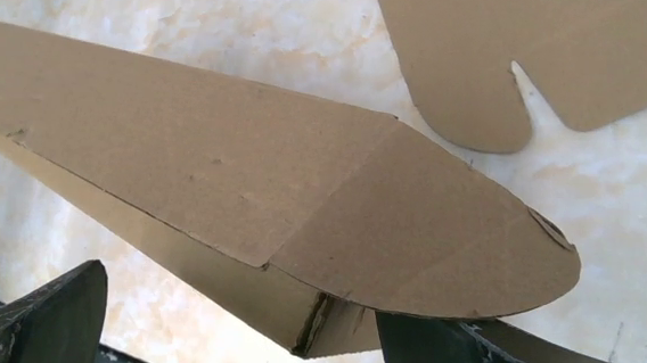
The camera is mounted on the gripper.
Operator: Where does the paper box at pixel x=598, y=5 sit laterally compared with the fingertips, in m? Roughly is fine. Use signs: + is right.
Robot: 0.19
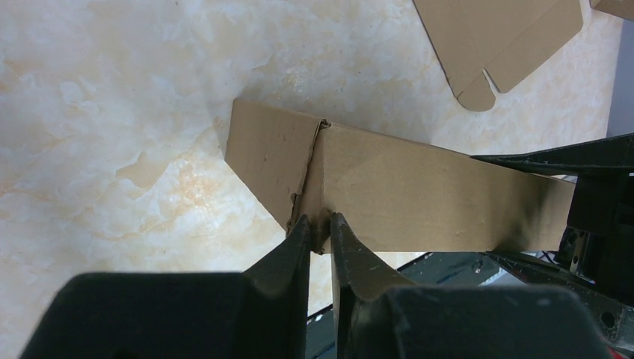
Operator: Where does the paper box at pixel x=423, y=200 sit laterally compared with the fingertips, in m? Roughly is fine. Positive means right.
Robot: 0.06
